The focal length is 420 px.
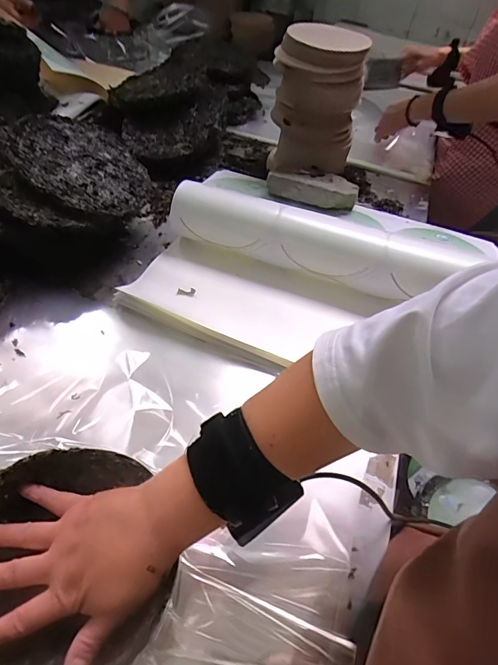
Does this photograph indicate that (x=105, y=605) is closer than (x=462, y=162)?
Yes

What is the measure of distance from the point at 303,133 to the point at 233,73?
413 mm

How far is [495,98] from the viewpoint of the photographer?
71.3cm

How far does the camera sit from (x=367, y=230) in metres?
0.641

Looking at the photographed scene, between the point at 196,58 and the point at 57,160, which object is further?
the point at 196,58

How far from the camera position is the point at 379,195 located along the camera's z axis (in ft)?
2.792

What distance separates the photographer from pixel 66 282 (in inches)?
23.98

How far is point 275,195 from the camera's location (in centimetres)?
68.7

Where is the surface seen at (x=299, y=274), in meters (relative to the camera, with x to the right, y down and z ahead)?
(0.077, -0.088, 0.632)

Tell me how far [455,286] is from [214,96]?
80.8cm

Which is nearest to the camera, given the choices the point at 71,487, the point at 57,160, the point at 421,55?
the point at 71,487

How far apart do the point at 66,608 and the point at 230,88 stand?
106.5cm

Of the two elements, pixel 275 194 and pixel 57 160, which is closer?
pixel 57 160

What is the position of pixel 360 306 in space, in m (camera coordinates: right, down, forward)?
(0.166, -0.039, 0.621)

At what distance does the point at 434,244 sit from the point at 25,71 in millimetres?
831

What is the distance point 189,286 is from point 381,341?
0.392 metres

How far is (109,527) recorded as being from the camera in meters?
0.305

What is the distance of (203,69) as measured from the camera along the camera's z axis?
0.877 meters

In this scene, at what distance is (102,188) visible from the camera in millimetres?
609

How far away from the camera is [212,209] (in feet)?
2.065

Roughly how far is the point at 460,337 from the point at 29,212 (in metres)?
0.528

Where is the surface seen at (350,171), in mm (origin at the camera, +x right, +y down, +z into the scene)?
(222, -351, 908)

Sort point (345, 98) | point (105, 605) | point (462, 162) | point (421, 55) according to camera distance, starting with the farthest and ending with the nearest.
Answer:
point (421, 55), point (462, 162), point (345, 98), point (105, 605)
